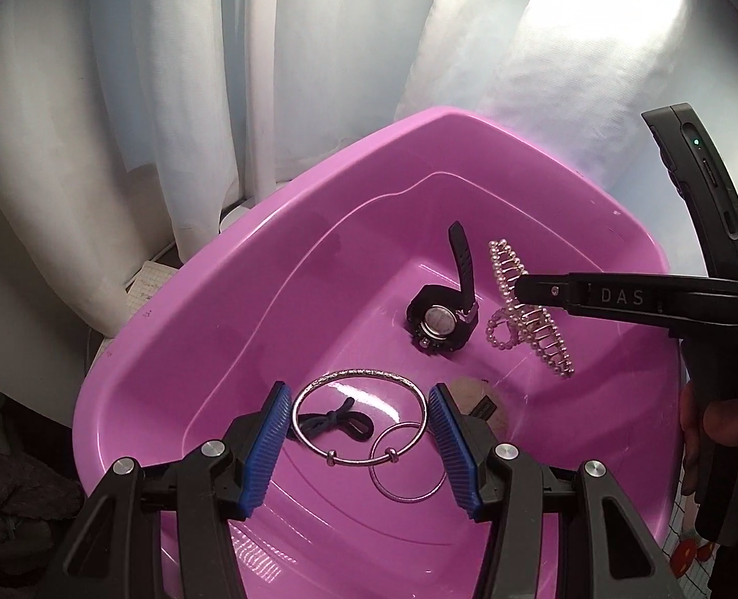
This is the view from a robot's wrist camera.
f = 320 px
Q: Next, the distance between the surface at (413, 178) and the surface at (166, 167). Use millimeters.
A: approx 214 millimetres
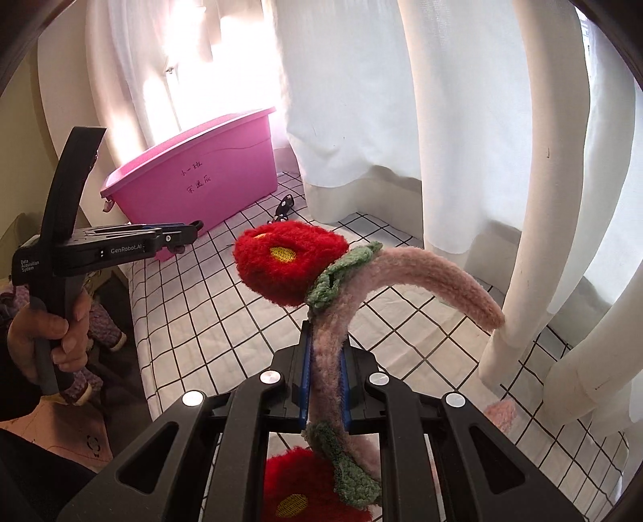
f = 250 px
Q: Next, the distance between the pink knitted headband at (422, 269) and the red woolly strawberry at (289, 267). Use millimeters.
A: approx 66 millimetres
